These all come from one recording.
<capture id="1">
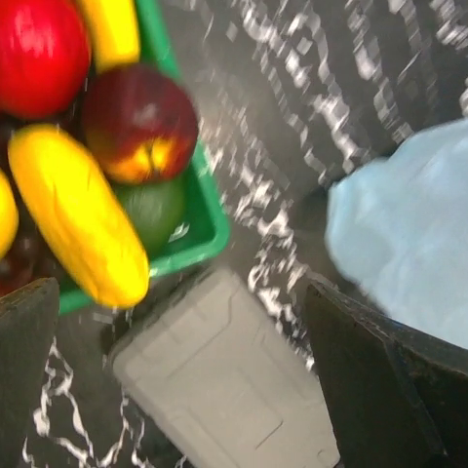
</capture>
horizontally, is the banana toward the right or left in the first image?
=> left
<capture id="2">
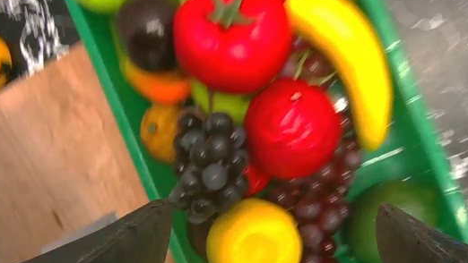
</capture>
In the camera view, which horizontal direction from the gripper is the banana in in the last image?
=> right
